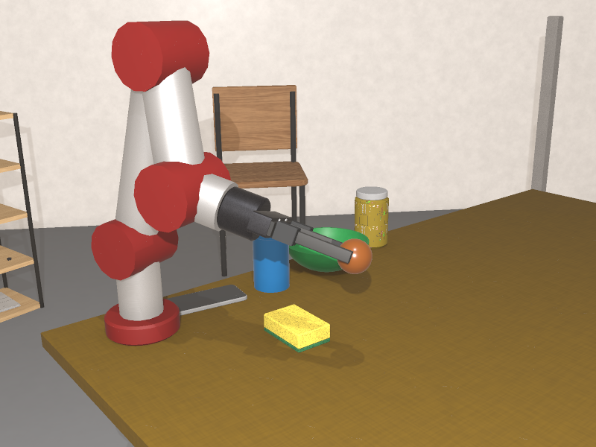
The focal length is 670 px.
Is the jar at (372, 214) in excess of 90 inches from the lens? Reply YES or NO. NO
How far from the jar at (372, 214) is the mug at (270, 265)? approx 12.9 inches
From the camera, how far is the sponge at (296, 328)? Maybe 43.2 inches.
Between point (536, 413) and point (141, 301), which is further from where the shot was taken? Point (141, 301) is the more distant one.
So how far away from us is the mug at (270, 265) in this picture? Maybe 51.1 inches.
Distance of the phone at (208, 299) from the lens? About 50.0 inches from the camera.
